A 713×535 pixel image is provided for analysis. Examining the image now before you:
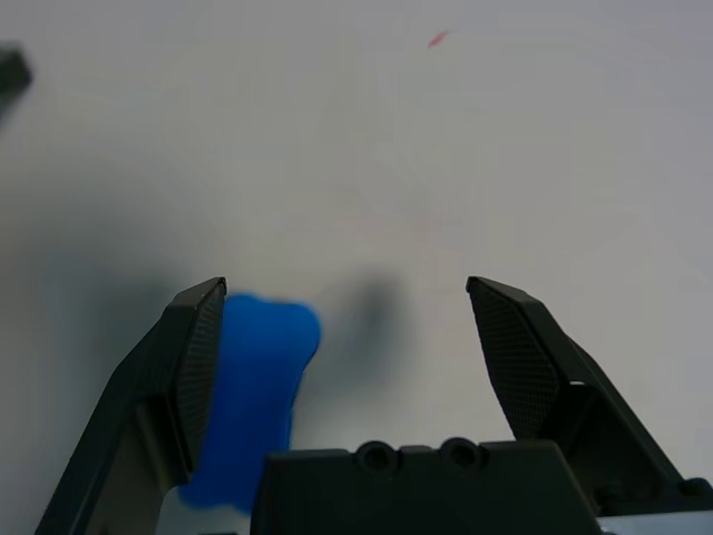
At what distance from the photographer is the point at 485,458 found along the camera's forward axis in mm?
66

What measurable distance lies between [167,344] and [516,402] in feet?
0.27

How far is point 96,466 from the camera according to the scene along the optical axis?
0.210 feet

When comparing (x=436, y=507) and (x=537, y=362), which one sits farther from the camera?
(x=537, y=362)

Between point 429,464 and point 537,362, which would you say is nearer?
point 429,464

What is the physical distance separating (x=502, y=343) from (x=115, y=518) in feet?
0.30

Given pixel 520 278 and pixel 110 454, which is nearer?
pixel 110 454

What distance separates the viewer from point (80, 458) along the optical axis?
0.216ft

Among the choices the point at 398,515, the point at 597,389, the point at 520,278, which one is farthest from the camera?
the point at 520,278

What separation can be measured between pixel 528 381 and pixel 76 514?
3.50 inches

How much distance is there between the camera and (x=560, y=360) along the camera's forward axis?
0.295ft

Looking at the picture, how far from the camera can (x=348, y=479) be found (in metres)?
0.06

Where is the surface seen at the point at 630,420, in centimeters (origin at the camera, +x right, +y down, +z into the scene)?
(5.0, 2.8, 7.8)

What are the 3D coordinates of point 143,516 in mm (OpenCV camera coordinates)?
(-36, 43, 76)

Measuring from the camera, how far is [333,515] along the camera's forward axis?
5.7cm

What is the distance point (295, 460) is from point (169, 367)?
0.108 ft

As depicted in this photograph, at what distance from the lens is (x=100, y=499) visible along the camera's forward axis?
0.06 metres

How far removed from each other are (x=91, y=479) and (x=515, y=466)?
61 mm

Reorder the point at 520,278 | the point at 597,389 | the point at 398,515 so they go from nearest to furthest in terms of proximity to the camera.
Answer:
the point at 398,515 < the point at 597,389 < the point at 520,278

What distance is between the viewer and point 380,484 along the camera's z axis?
0.06 m

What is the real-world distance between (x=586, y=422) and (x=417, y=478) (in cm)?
4.6

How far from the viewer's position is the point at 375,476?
0.06 meters

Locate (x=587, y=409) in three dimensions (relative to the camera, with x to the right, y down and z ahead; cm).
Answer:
(4.7, 2.8, 8.6)
